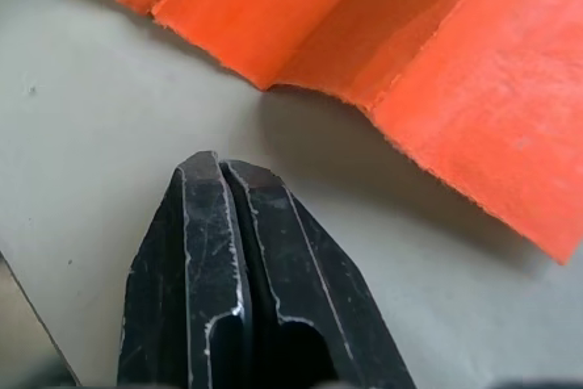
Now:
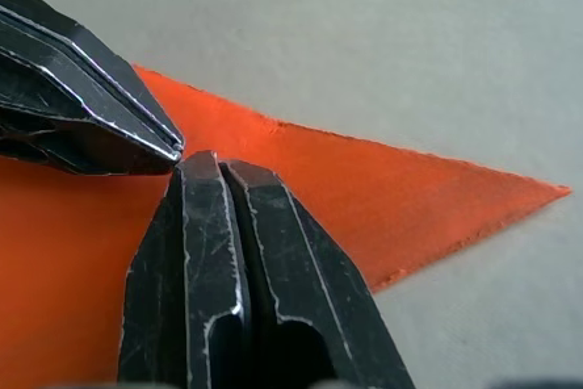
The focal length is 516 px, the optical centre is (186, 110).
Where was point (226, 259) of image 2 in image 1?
on the gripper
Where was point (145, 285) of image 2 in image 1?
on the gripper
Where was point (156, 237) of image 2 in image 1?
on the gripper
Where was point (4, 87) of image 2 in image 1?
out of view
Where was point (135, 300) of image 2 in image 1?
on the gripper
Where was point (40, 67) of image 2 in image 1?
out of view
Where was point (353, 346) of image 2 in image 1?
on the gripper
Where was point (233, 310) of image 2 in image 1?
on the gripper
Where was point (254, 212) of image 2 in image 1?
on the gripper
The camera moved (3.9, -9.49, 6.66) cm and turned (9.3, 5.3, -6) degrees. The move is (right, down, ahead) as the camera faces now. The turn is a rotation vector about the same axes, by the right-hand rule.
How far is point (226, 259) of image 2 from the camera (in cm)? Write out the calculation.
Same point in image 1: it moves with the camera, so can't triangulate
Depth by eye ≈ 6.5 cm
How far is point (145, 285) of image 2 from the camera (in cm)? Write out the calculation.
Same point in image 1: it moves with the camera, so can't triangulate
Depth by eye ≈ 6.5 cm
